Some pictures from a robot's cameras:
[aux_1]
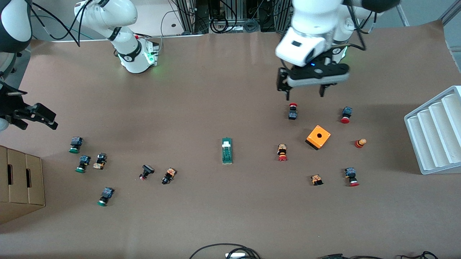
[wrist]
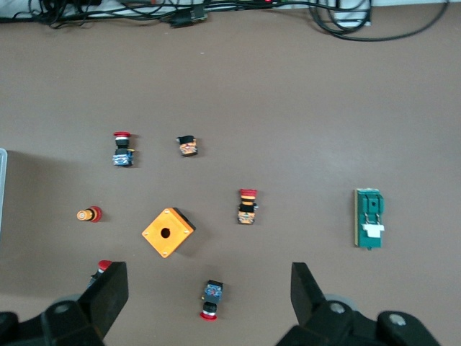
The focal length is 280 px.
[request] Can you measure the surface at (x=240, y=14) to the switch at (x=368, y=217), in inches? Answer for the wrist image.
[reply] 21.5
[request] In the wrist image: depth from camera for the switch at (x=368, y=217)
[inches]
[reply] 22.3
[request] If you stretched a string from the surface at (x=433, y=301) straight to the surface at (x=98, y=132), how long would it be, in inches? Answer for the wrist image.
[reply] 33.0
